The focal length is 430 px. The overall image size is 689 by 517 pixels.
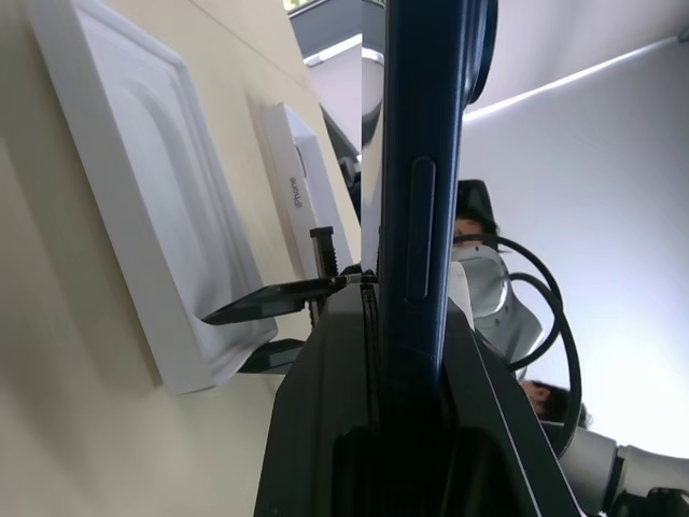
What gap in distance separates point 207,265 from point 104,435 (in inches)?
4.14

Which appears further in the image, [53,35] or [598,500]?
[598,500]

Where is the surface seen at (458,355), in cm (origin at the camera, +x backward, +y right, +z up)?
(-6.8, 1.8, -1.5)

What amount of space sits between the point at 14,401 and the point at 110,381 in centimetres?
3.4

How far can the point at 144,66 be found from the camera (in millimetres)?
231

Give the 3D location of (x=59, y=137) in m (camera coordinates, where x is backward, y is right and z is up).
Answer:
(-0.168, -0.115, 0.051)

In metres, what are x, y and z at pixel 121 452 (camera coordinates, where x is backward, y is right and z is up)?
(-0.156, -0.084, -0.070)

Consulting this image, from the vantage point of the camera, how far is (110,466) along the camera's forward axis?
0.495ft

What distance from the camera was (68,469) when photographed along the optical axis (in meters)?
0.137

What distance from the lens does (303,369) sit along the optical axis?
68 mm

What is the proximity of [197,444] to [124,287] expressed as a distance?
7.9 centimetres

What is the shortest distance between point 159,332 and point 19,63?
11.7 centimetres

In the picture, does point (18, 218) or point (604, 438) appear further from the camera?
point (604, 438)

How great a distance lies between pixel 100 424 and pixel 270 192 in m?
0.250

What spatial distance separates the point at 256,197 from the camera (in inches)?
13.33

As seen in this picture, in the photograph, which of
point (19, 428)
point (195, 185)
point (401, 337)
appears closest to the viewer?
point (401, 337)

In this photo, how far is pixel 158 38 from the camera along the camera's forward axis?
0.250 meters

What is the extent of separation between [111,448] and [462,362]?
5.67 inches

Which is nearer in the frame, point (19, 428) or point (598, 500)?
point (19, 428)

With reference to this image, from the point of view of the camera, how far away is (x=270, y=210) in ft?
1.178

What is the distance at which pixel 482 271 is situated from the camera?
30.2 cm

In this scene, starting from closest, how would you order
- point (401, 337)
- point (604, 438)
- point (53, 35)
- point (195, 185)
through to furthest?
point (401, 337), point (53, 35), point (195, 185), point (604, 438)

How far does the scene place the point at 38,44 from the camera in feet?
0.556
